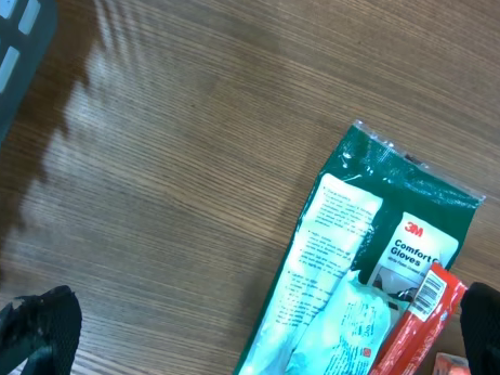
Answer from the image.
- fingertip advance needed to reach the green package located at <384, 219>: 16.0 cm.
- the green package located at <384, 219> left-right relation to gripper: Right.
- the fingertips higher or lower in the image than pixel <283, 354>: Higher.
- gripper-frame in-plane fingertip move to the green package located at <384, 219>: Right 8.2 cm / down 7.4 cm.
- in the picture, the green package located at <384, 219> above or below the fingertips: Above.
